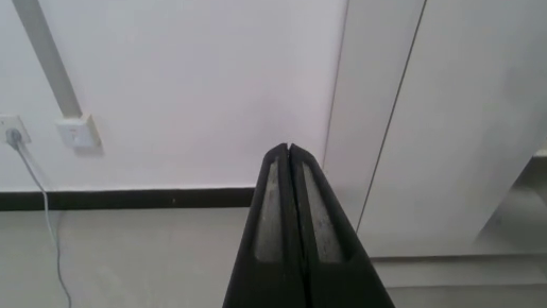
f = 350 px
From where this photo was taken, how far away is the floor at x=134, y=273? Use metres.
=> about 0.640 metres
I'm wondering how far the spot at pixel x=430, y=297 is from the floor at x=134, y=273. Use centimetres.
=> about 56.5 centimetres
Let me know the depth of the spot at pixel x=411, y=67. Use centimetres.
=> about 35.4 centimetres
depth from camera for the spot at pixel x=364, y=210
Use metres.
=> about 0.491 metres
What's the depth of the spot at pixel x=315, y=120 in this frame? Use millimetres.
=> about 647 millimetres
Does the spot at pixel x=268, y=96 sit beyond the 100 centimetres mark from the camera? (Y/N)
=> N
